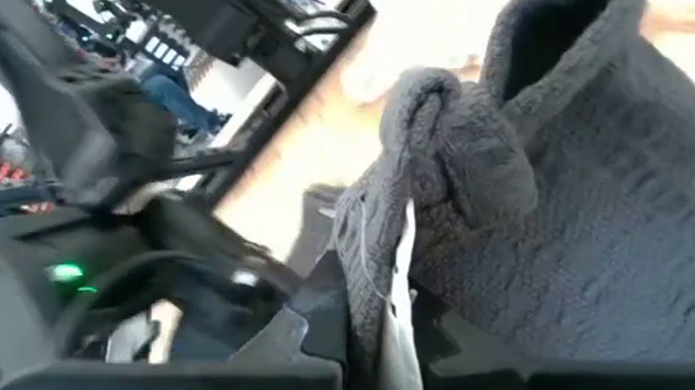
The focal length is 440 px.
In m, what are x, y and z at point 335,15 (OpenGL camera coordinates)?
(-0.016, 0.220, -0.541)

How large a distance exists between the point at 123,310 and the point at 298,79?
40.5 cm

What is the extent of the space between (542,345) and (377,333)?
0.239 feet

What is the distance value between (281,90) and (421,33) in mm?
217

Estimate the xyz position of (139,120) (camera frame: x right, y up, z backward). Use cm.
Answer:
(-11.8, 4.2, -24.2)

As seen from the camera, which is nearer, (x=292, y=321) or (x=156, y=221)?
(x=292, y=321)

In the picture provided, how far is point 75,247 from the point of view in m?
0.193

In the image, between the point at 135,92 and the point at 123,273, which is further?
the point at 135,92

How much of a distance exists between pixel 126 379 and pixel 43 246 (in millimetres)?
194

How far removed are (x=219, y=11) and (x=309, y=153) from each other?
173mm

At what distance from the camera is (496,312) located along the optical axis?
0.416 feet

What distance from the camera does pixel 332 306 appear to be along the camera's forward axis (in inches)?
2.81

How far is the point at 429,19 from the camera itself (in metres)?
0.421

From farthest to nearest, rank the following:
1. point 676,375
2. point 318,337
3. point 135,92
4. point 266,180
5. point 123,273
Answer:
point 266,180 > point 135,92 > point 123,273 > point 318,337 > point 676,375

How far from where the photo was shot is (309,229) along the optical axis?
0.406 meters

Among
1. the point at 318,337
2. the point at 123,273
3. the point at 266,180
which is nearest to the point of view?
the point at 318,337

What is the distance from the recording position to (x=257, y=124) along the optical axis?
1.907 ft

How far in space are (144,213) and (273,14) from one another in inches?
13.26

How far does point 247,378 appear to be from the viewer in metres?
0.033

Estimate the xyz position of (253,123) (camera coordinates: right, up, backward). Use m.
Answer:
(-0.130, 0.098, -0.597)

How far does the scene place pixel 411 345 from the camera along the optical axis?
0.067 m

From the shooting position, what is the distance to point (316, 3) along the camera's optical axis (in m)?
0.553

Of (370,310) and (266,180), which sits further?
(266,180)
